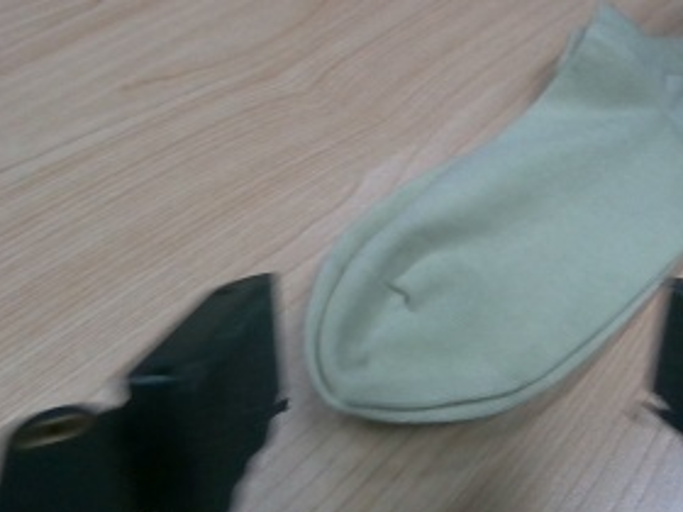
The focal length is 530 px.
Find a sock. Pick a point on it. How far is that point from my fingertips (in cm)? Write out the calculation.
Where the fingertips would meet: at (467, 323), depth ≈ 11.2 cm
Sock: at (501, 264), depth ≈ 16.4 cm
Ahead = object depth − fingertip depth = 16.4 − 11.2 = 5.2 cm
Right of the fingertips ≈ 1.5 cm
Down from the fingertips ≈ -1.5 cm
Straight-line distance = √(ahead² + right² + down²) = √(5.2² + 1.5² + (-1.5)²) = 5.6 cm
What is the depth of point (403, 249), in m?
0.156
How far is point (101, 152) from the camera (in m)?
0.182
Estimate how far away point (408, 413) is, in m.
0.136
